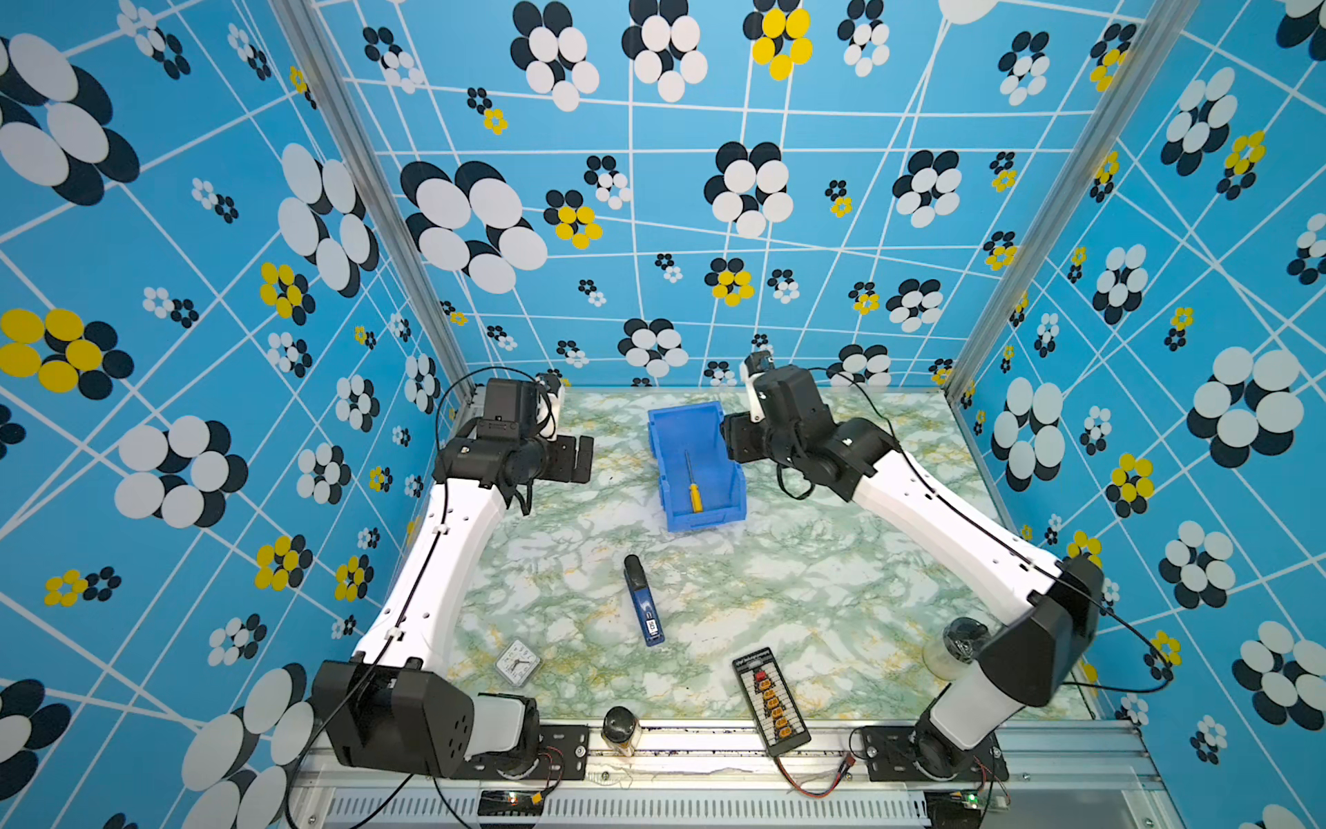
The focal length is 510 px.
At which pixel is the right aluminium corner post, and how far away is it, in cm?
(1168, 21), 68.7 cm
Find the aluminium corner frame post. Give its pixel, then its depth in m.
(298, 18), 0.690 m
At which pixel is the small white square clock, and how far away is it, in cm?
(517, 662), 81.5 cm
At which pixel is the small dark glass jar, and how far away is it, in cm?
(620, 727), 67.8 cm
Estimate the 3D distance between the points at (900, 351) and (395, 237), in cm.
107.7
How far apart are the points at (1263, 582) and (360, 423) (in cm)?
129.0
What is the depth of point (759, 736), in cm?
76.5
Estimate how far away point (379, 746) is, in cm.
42.2
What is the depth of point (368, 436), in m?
0.910
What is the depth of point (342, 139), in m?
0.802
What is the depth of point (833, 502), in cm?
103.1
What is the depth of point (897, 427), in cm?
115.7
